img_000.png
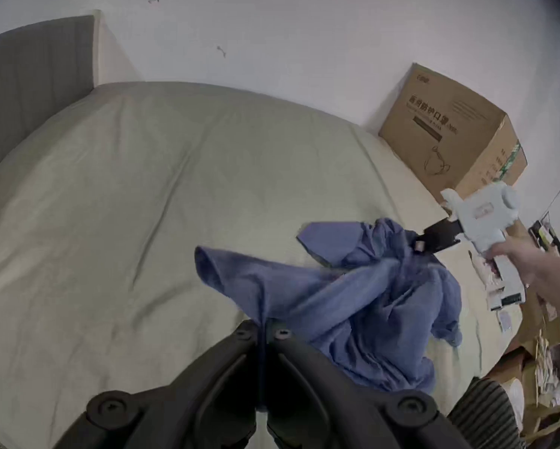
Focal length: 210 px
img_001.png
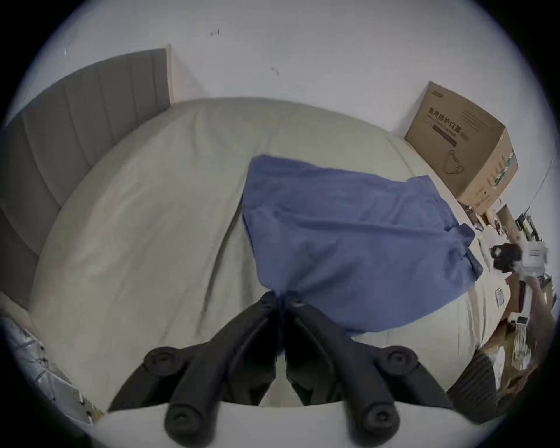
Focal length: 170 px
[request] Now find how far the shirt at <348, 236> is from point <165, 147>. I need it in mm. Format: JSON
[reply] {"result_mm": 469}
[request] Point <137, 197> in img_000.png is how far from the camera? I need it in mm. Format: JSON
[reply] {"result_mm": 271}
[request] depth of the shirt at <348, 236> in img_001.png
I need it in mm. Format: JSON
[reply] {"result_mm": 237}
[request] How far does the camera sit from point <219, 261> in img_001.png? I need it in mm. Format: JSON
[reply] {"result_mm": 192}
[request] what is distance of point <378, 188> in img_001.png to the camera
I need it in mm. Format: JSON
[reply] {"result_mm": 332}
